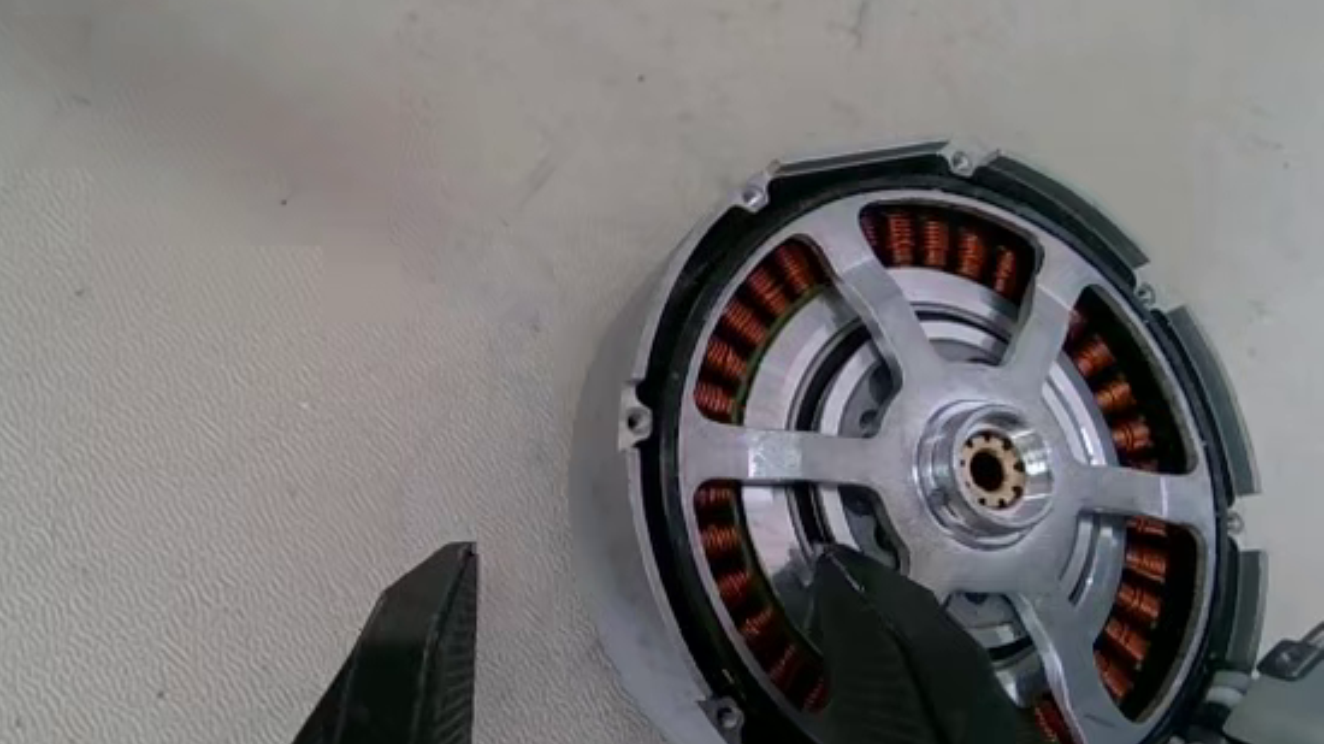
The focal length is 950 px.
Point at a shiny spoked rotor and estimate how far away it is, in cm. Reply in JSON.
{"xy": [908, 359], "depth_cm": 11.0}
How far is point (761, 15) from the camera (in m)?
0.171
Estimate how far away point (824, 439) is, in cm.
10.9
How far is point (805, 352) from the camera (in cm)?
11.8
